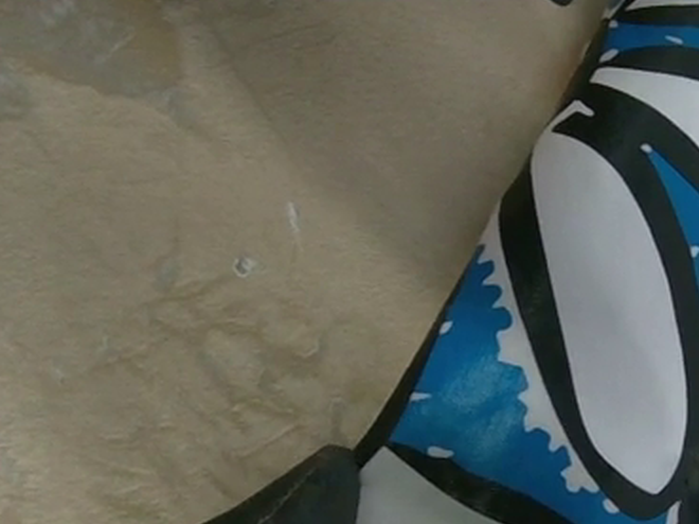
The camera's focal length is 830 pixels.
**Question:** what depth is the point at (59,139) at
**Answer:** Around 15.5 centimeters.

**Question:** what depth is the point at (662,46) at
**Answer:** Around 16.4 centimeters.

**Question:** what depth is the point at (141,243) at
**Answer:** Around 15.6 centimeters.

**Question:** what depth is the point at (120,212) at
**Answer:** Around 15.6 centimeters.

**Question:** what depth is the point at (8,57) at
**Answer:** Around 15.5 centimeters.

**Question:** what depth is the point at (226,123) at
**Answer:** Around 16.4 centimeters.

